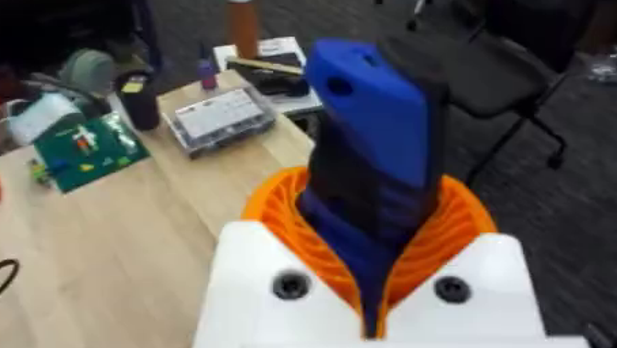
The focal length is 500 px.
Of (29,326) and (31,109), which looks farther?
(31,109)

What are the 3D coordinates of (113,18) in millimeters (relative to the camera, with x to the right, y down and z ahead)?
(-899, -725, 2372)

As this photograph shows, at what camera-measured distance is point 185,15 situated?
10.789ft

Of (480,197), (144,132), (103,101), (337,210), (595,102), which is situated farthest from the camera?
(595,102)

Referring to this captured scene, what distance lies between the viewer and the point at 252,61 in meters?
1.616

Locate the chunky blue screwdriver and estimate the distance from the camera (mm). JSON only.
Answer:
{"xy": [370, 169], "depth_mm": 160}

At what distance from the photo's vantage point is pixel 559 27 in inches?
74.06

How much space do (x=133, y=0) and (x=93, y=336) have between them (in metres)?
2.117

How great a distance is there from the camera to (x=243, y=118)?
1014mm

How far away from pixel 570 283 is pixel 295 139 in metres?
1.350

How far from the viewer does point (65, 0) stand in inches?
88.69

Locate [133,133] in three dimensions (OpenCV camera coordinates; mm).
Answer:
(-347, -81, 1029)

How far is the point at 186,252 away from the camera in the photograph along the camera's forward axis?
0.829 meters

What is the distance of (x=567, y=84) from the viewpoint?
271.1cm

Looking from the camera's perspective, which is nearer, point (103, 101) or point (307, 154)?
point (307, 154)

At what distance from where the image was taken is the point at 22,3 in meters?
2.273

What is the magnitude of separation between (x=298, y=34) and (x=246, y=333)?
3.191m

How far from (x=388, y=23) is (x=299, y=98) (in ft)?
6.293
